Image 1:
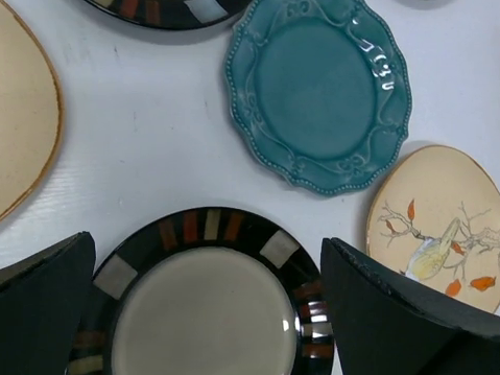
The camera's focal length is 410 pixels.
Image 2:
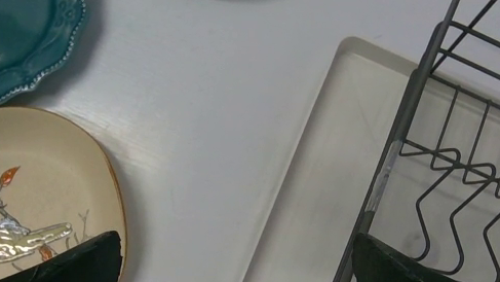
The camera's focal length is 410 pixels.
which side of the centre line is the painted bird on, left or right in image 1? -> Right
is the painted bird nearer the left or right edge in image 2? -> Left
